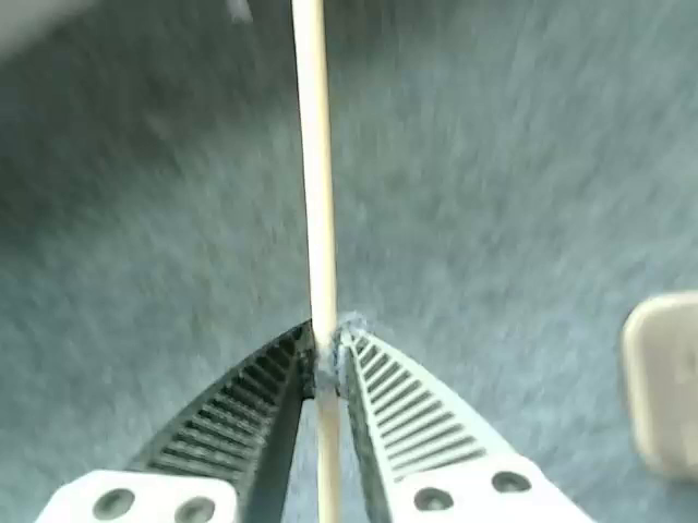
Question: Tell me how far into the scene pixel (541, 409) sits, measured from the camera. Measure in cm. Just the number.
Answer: 23

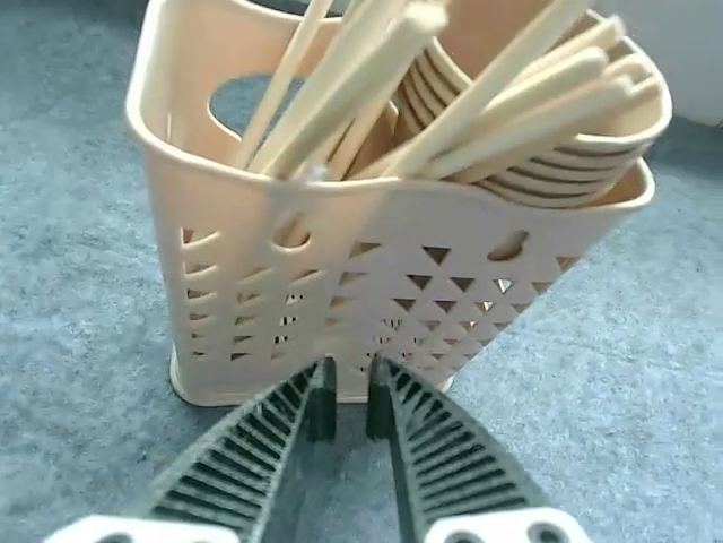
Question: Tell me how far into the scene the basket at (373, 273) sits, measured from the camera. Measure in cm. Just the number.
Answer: 16

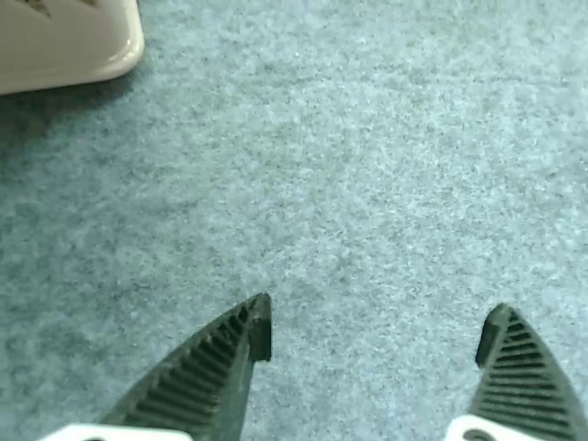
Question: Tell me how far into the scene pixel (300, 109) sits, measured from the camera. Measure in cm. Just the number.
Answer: 19

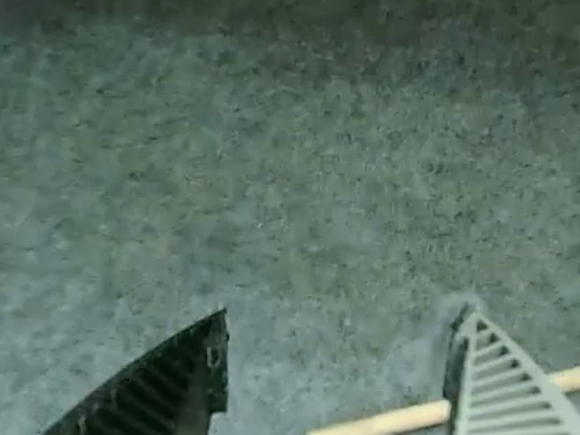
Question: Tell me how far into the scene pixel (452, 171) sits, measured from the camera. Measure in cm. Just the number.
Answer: 19

